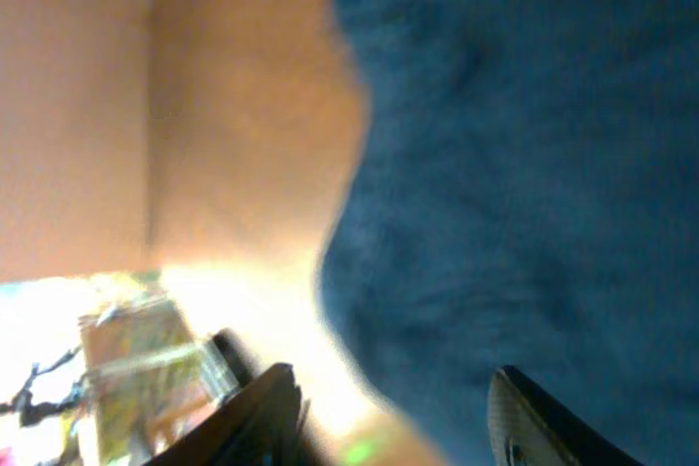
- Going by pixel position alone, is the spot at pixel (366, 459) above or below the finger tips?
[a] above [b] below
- [b] below
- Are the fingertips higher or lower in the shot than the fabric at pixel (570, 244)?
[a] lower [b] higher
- [a] lower
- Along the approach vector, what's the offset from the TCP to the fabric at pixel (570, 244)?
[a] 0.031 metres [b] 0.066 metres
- [b] 0.066 metres
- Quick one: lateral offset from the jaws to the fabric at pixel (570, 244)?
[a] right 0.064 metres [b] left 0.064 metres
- [a] right 0.064 metres
